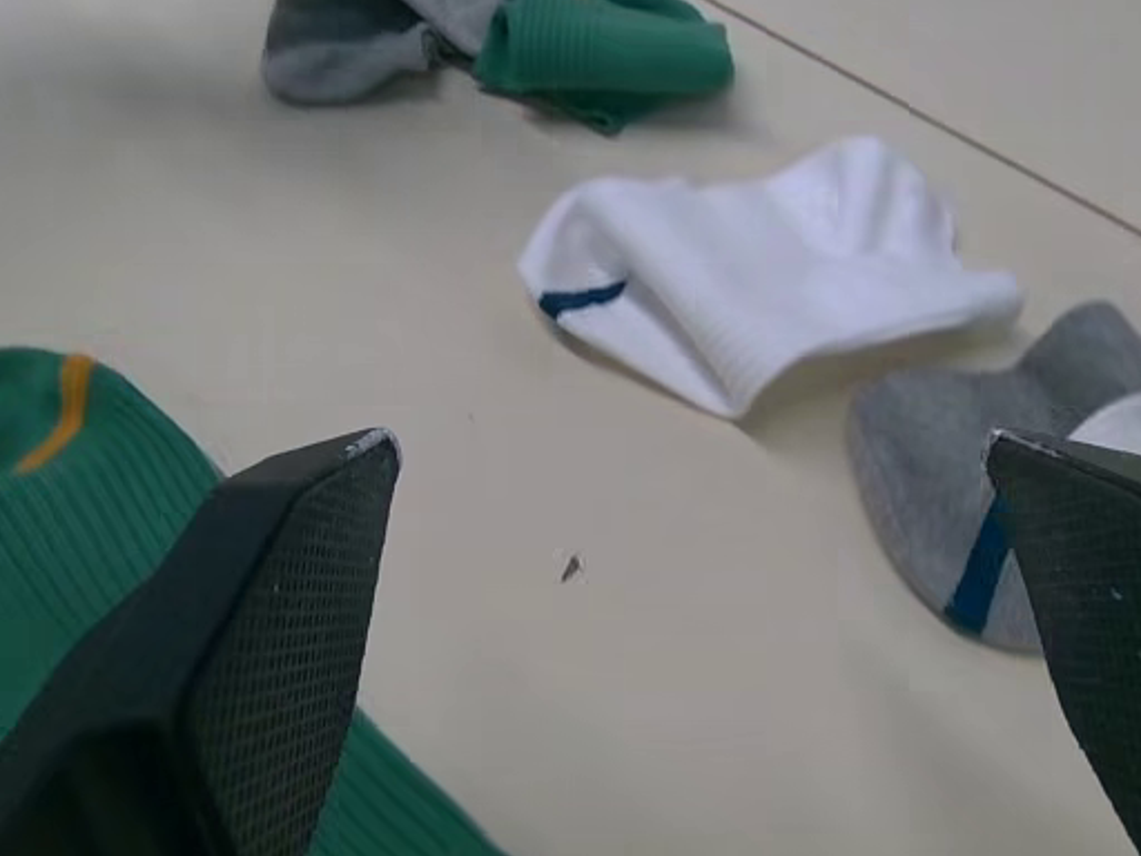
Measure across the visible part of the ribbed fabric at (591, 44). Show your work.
True span ≈ 8.6 cm
Endpoints: (497, 10), (715, 90)
Span in the image = √((715 − 497)² + (90 − 10)²) = 232 px
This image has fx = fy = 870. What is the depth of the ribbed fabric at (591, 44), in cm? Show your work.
Distance from the camera = focal length × true span ÷ span in the image = 870 × 8.6 ÷ 232 = 32.2 cm
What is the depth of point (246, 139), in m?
0.317
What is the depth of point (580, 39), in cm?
31.7
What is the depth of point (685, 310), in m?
0.250
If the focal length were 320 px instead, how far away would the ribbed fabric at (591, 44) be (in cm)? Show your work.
Distance from the camera = focal length × true span ÷ span in the image = 320 × 8.6 ÷ 232 = 11.9 cm
